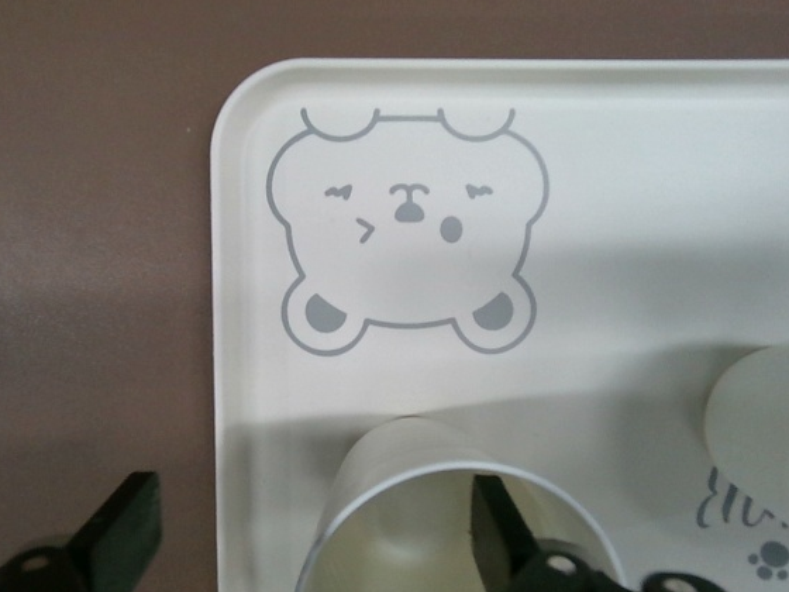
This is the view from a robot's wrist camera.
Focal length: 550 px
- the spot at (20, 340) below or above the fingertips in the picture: above
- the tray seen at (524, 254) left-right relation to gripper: right
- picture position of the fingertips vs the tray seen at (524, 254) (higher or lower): lower
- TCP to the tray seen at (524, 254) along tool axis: 45 millimetres
